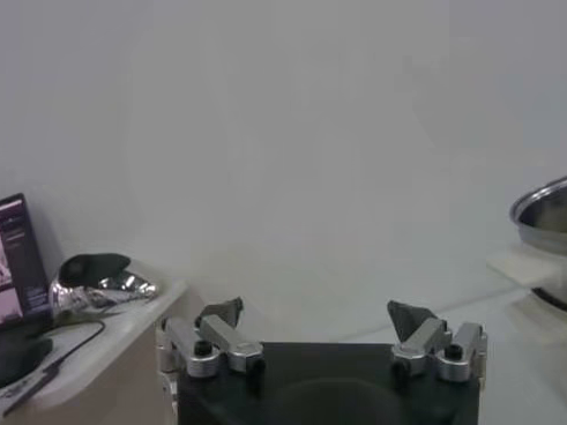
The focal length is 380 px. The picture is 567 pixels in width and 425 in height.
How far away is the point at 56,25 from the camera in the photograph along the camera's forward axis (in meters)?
0.705

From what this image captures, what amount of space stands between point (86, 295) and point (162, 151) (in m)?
0.290

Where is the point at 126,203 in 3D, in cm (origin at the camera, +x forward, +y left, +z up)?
(73.8, 29.8, 1.7)

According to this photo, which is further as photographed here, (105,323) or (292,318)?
(292,318)

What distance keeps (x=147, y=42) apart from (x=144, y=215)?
313 mm

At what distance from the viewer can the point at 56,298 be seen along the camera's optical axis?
2.328 feet

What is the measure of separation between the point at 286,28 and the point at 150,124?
0.298 meters

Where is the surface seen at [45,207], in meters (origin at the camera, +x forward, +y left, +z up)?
(0.761, 0.463, 0.010)

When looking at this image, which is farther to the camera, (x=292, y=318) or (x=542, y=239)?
(x=292, y=318)

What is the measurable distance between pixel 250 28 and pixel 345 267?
45.6 cm

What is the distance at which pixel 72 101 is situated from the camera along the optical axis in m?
0.722

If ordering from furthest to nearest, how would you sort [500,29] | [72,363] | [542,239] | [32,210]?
1. [32,210]
2. [500,29]
3. [72,363]
4. [542,239]

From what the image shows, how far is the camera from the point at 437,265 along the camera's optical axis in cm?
67.6

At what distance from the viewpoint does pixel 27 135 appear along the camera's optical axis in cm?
74.5

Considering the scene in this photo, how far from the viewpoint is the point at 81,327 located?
0.634 m

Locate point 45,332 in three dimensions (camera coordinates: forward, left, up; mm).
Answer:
(679, 415, -208)

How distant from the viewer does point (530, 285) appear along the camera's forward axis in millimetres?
308

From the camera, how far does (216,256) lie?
0.730 meters

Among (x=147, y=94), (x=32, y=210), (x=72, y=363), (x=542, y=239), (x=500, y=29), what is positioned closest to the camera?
(x=542, y=239)

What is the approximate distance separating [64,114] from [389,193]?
0.621 metres

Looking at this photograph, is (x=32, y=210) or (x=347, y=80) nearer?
(x=347, y=80)

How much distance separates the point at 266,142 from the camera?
0.685 meters

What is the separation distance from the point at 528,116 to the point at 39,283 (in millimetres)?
944
